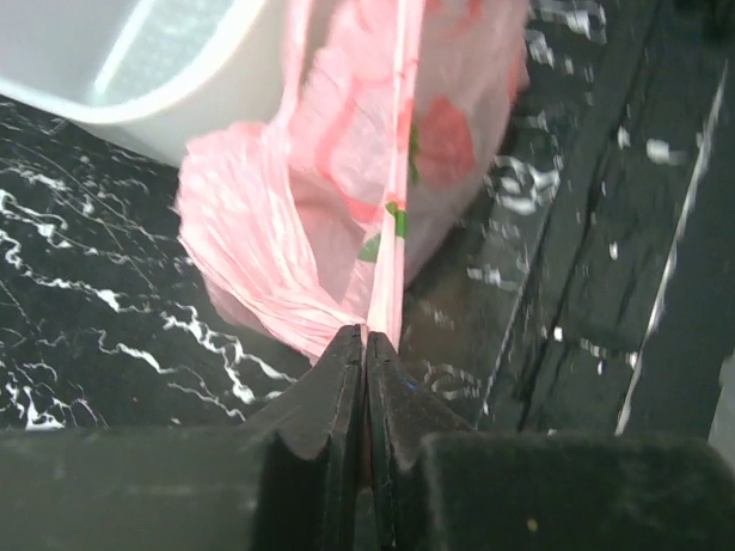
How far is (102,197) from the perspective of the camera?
50.5cm

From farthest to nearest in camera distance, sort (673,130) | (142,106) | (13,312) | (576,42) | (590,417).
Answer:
1. (13,312)
2. (576,42)
3. (673,130)
4. (590,417)
5. (142,106)

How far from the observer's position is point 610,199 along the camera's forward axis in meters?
0.407

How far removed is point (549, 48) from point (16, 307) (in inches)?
21.56

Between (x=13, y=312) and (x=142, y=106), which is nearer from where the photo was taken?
(x=142, y=106)

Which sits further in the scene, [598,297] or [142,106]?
[598,297]

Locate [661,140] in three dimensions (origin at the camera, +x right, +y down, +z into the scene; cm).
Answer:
(23.5, -10.8, 40.9)

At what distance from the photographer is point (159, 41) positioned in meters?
0.539

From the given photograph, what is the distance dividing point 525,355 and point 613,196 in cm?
14.5

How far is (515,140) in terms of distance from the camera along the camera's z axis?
0.433 meters

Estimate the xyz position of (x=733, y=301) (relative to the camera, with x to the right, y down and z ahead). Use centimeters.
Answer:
(26.3, 1.9, 36.5)

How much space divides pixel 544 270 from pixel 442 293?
0.081 meters

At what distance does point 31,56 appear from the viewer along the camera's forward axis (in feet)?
1.536

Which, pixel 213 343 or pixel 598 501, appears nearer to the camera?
pixel 598 501

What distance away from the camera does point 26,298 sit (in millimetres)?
493

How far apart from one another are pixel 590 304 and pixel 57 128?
546mm

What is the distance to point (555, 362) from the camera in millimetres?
384

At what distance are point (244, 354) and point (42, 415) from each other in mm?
198

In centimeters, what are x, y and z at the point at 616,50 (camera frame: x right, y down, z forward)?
(21.2, -19.1, 43.6)

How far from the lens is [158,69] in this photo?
53.0cm

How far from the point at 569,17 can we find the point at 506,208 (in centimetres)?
18.7

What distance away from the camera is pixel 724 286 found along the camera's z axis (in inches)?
14.54

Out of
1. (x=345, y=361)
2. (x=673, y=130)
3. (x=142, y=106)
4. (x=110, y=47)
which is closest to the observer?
(x=345, y=361)
